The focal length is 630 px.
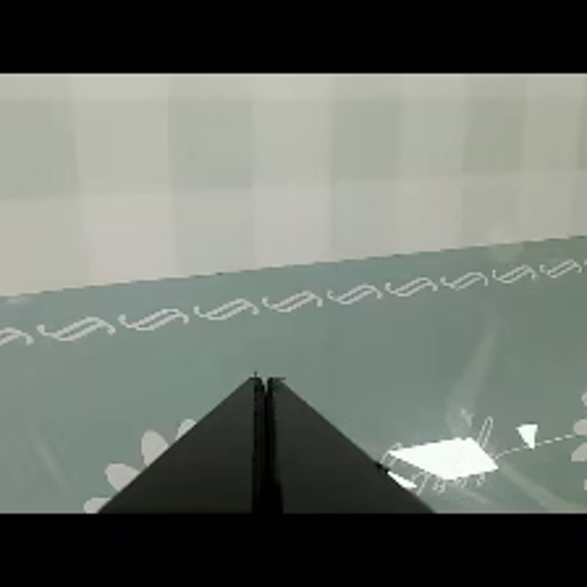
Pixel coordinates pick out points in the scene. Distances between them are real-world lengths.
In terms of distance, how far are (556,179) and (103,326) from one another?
0.862 feet

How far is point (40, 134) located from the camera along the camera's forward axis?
253 mm

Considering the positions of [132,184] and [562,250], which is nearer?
[132,184]

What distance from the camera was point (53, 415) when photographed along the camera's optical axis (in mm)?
281

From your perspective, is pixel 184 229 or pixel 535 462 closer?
pixel 184 229

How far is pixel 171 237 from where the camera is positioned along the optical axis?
28.3cm

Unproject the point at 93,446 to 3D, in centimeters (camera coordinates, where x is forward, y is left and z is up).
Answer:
(29.1, 8.4, -6.6)

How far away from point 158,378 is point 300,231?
9.8cm

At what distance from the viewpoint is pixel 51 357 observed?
27.5cm

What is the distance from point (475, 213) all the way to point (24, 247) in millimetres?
230

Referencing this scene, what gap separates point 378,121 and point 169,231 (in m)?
0.116

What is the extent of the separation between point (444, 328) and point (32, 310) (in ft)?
0.711

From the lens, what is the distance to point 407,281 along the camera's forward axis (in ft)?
1.109

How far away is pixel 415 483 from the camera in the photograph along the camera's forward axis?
14.65 inches

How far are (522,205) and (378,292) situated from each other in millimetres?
100

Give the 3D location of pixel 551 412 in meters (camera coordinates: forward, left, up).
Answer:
(0.402, -0.177, -0.070)

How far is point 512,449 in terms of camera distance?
15.59 inches

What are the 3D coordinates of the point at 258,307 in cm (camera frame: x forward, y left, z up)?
(30.8, 0.8, -0.2)

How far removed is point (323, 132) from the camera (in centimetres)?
29.8

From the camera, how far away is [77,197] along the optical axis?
26.4 centimetres
